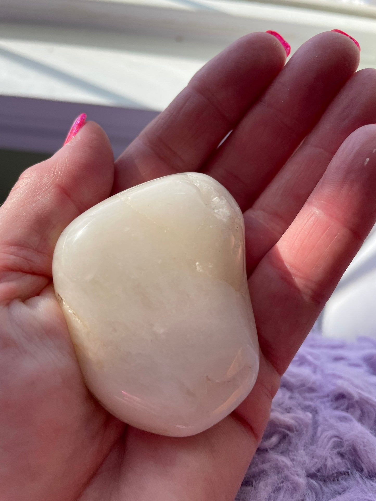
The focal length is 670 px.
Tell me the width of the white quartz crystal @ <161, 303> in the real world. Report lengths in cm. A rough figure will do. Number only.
5
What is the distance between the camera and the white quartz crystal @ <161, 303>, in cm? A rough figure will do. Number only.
17
